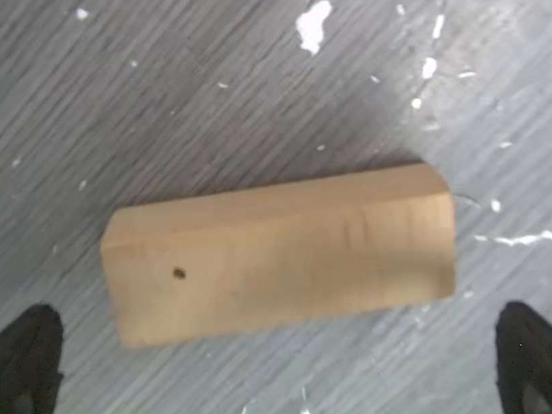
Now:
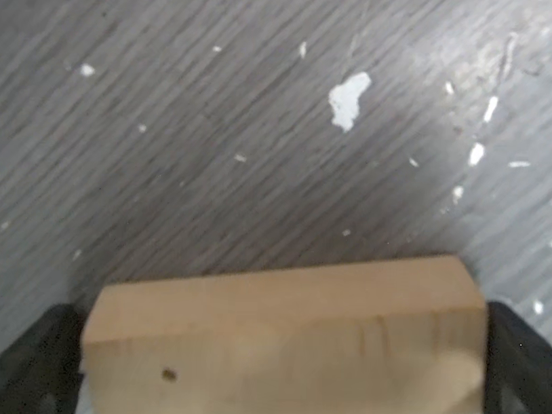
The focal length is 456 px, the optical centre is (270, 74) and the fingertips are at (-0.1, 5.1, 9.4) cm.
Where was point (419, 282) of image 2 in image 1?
[392, 182]
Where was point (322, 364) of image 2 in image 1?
[313, 256]
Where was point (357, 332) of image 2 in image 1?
[342, 225]
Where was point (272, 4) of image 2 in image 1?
out of view
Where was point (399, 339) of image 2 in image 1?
[379, 229]
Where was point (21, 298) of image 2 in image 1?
[34, 229]
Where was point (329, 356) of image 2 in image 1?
[319, 248]
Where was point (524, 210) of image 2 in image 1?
[475, 117]
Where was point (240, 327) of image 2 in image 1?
[240, 226]
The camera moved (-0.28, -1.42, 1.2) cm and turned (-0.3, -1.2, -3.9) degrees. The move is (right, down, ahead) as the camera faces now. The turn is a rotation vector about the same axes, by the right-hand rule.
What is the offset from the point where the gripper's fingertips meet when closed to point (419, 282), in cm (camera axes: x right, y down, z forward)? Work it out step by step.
In image 1: (392, 182)
Lens distortion: small
With the camera's turn undone = (392, 182) rotated by (0.3, 1.2, 3.9) degrees = (395, 188)
Shift in y = 188 - 282 = -94 px
Pixels from centre = 188 - 74 = 114 px
Depth = (focal length * move down - pixels from centre * move ahead) / shift = (456 * (-1.42) - 114 * 1.2) / (-94) = (-647.52 - 136.8) / (-94) = -784.32 / (-94) = 8.3 cm
Right of the camera ~ 2.7 cm
Down from the camera ~ 3.6 cm
From the fingertips = (right, down, depth) - fingertips = (2.7, 3.6, 8.3) - (-0.1, 5.1, 9.4) = (2.8, -1.5, -1.1) cm
If I closed now, would that point be between the fingertips? no
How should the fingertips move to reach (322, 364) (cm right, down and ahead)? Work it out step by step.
In image 1: (313, 256)
Lens distortion: small
With the camera's turn undone = (313, 256) rotated by (0.3, 1.2, 3.9) degrees = (310, 256)
Shift in y = 256 - 364 = -108 px
Pixels from centre = 256 - 74 = 182 px
Depth = (focal length * move down - pixels from centre * move ahead) / shift = (456 * (-1.42) - 182 * 1.2) / (-108) = (-647.52 - 218.4) / (-108) = -865.92 / (-108) = 8.0 cm
Right of the camera ~ 0.9 cm
Down from the camera ~ 4.8 cm
From the fingertips = (right, down, depth) - fingertips = (0.9, 4.8, 8.0) - (-0.1, 5.1, 9.4) = (1.0, -0.3, -1.4) cm
If I closed now, would that point be between the fingertips? yes
